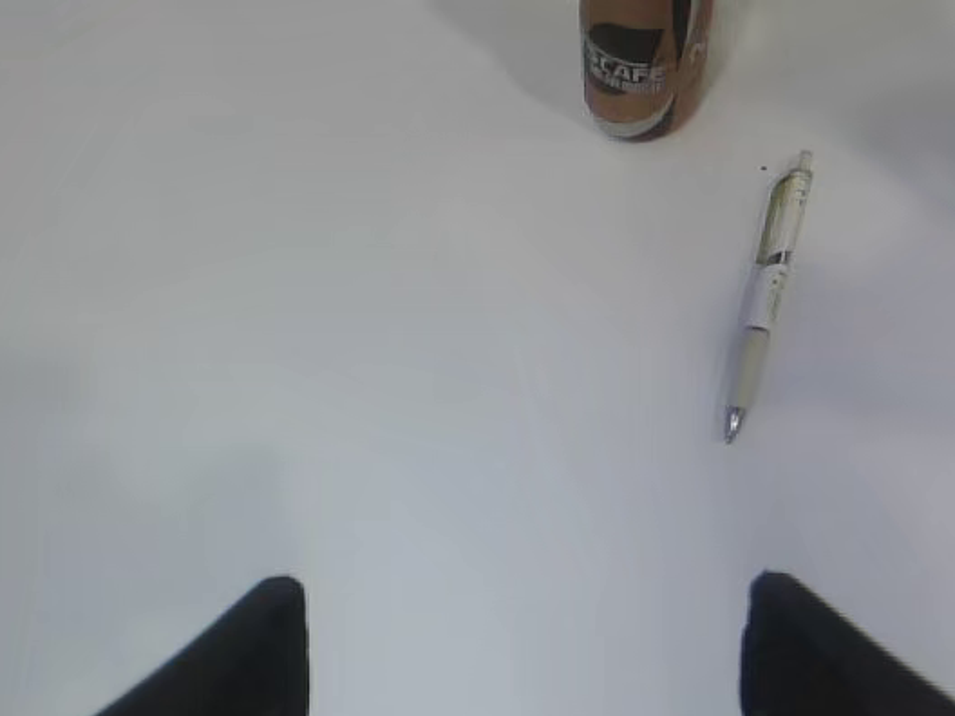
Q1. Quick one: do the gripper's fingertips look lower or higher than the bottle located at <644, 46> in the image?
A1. lower

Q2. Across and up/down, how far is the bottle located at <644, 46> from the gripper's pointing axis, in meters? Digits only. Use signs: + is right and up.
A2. (0.053, 0.079)

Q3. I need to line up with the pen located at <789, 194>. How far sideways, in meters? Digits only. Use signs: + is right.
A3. 0.129

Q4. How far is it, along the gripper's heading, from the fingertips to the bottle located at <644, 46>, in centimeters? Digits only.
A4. 30.1

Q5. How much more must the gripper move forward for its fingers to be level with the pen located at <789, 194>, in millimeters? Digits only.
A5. 329

